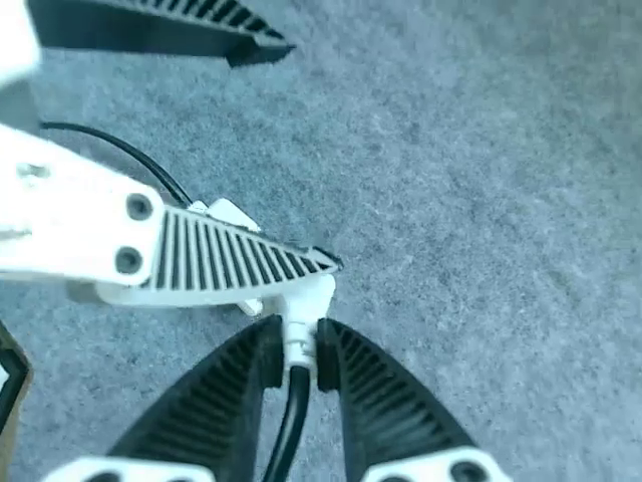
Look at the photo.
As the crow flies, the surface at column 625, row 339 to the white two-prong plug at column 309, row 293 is 18.8cm.
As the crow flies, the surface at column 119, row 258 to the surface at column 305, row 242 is 14.0cm.
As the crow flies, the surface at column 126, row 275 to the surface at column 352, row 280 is 14.5cm.
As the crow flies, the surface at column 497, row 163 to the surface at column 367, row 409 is 18.5cm.
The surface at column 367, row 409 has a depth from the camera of 9.1cm.
